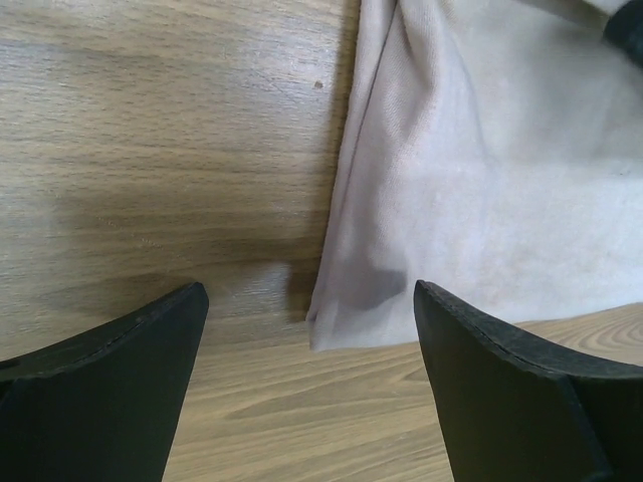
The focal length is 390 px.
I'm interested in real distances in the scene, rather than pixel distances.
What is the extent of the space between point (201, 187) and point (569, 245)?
20.0cm

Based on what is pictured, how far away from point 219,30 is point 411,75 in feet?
0.219

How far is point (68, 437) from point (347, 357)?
0.141 metres

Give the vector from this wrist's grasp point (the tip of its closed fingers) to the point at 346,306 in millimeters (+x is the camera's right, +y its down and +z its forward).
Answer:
(15, 9, 13)

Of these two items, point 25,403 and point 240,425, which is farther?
point 240,425

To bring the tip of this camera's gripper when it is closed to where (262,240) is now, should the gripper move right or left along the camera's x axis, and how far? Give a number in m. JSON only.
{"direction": "left", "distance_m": 0.018}

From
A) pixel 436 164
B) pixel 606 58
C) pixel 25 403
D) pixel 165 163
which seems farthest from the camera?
pixel 606 58

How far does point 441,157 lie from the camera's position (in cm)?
15.3

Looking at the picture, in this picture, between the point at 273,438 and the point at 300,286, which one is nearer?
the point at 300,286

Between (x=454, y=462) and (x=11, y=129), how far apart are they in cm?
15.7

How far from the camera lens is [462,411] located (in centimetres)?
10.1

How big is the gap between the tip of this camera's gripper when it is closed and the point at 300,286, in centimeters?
2.2

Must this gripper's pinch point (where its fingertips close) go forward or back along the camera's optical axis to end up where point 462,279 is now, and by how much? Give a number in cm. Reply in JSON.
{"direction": "forward", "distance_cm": 4.1}

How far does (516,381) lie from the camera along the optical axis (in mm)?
72

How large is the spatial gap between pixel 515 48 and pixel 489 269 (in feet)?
0.332

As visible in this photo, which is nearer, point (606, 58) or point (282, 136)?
point (282, 136)

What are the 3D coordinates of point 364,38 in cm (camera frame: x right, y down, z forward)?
(1.4, -7.3, 13.8)

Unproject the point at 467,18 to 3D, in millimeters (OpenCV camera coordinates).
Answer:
(54, -86, 146)

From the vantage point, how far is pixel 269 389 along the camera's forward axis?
186 millimetres

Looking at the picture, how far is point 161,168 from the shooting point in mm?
130

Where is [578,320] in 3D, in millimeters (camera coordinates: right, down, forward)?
(178, 52, 273)

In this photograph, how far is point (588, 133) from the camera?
196 mm

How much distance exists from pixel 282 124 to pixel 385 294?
80 mm

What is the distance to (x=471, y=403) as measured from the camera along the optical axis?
0.313ft

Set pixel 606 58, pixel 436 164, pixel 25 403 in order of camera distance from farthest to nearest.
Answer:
pixel 606 58, pixel 436 164, pixel 25 403

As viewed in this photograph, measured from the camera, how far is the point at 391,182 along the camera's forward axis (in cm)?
14.6

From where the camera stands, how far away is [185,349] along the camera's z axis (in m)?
0.130
